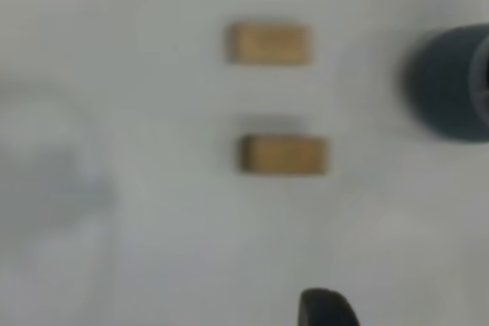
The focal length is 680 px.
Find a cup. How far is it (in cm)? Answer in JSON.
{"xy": [461, 82], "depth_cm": 51.8}
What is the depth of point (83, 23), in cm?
51.1
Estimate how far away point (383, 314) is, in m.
0.565
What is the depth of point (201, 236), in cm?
53.3
